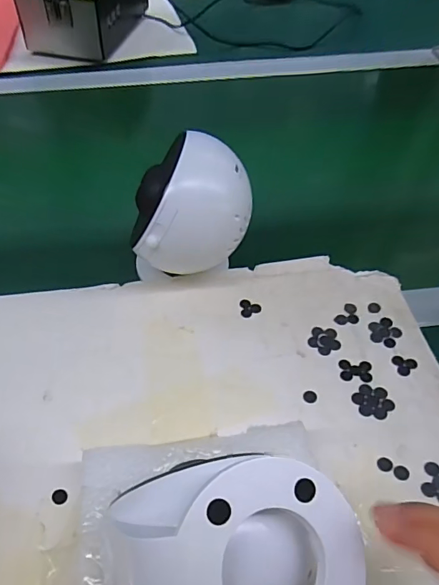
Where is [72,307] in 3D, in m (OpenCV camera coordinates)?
(-0.129, 0.014, 0.386)

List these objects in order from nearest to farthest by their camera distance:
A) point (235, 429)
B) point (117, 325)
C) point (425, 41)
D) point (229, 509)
1. point (229, 509)
2. point (235, 429)
3. point (117, 325)
4. point (425, 41)

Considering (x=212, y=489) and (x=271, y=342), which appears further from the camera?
(x=271, y=342)

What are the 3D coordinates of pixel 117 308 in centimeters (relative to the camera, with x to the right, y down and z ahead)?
(-9.0, 1.5, 39.0)

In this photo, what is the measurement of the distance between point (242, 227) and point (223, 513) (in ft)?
0.809

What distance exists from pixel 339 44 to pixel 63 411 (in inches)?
29.53

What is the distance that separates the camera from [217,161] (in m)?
0.351

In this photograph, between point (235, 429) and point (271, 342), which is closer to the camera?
point (235, 429)

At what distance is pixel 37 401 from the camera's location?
0.324 meters

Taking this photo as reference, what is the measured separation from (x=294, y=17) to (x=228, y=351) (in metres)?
0.673

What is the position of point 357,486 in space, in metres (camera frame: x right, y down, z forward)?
(0.095, 0.135, 0.307)

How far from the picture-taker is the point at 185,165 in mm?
338

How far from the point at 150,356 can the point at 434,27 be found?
705mm

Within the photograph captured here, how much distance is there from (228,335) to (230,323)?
0.013 m

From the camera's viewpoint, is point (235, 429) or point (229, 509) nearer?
point (229, 509)

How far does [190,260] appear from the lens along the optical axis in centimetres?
36.7

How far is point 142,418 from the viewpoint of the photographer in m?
0.319

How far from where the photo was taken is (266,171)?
1.306 meters

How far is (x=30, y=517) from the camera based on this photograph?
26.6cm

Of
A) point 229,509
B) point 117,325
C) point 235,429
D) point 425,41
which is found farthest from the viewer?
point 425,41

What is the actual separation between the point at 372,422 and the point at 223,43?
61.6 cm

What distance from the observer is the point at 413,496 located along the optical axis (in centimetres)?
30.7

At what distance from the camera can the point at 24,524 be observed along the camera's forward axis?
264 millimetres
